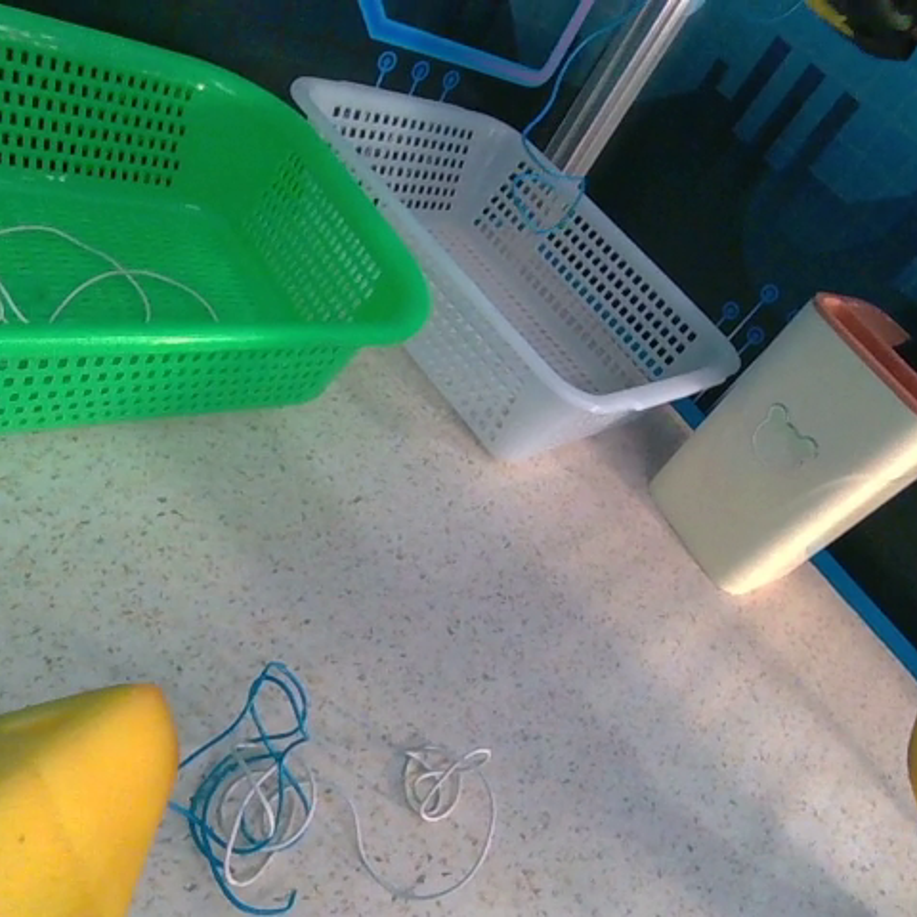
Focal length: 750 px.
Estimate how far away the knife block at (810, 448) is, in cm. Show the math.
Real size ≈ 20.7 cm
Opposite edges: (697, 560), (902, 360)
Size in pixels = √((902 − 697)² + (560 − 360)²) = 286 px
Depth = focal length × real size / size in pixels = 750 × 20.7 / 286 = 54.3 cm
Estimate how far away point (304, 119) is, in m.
0.518
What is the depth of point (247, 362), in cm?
38.1
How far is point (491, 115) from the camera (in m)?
0.730
